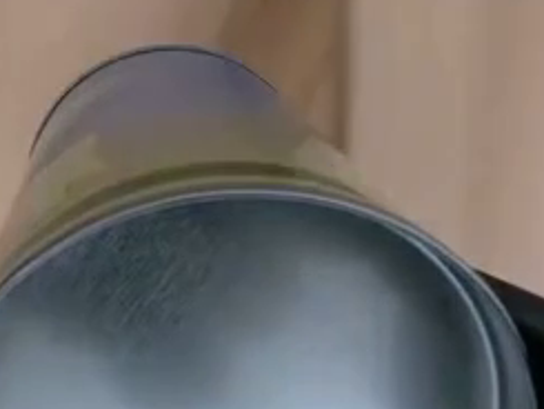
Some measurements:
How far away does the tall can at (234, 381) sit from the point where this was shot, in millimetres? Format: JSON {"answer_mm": 95}
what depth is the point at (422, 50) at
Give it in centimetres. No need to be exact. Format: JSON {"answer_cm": 20}
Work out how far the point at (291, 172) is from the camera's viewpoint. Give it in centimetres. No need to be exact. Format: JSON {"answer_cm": 9}
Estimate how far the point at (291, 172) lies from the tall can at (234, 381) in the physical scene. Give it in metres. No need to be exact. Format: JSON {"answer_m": 0.03}
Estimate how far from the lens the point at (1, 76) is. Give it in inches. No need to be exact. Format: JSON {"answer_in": 12}
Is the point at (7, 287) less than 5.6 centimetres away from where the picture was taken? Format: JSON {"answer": false}
